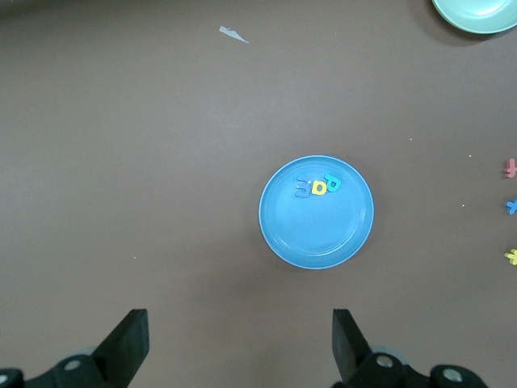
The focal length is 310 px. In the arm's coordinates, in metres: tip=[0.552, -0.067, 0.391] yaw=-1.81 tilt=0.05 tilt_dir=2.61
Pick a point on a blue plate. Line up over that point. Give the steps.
Blue plate: pixel (317, 201)
Where the gripper would land: (258, 205)
Error right in the picture ≈ 0.104 m
Error up in the picture ≈ 0.002 m
Picture right, in the arm's axes = (cos(yaw), sin(yaw)) = (cos(-1.81), sin(-1.81)) = (-0.237, -0.972)
Picture up, in the arm's axes = (-sin(yaw), cos(yaw)) = (0.972, -0.237)
Move = error right · picture right + error up · picture up = 0.104 · (-0.237, -0.972) + 0.002 · (0.972, -0.237) = (-0.023, -0.102) m
Target = tip + move = (0.552, -0.067) + (-0.023, -0.102) = (0.529, -0.169) m
Length of the move = √((-0.023)² + (-0.102)²) = 0.105 m
Lined up to begin with (within 0.02 m)? 0.105 ≥ 0.02, so no
